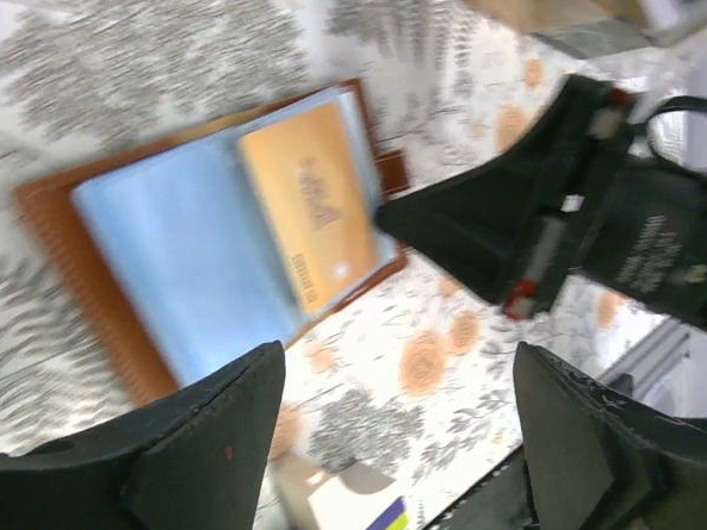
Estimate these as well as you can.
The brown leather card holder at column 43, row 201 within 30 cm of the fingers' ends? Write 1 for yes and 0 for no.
1
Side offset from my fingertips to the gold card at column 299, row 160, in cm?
4.6 cm to the left.
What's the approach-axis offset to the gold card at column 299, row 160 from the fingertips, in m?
About 0.108 m.
